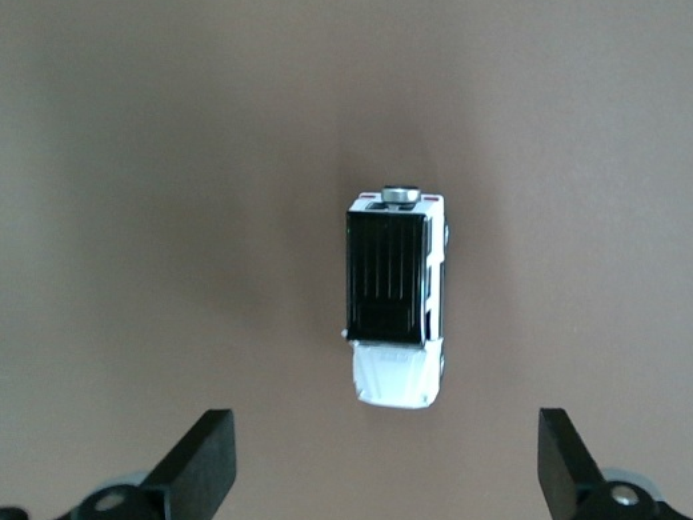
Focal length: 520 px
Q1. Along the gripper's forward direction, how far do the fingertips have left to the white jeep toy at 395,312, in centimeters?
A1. 10.6 cm.

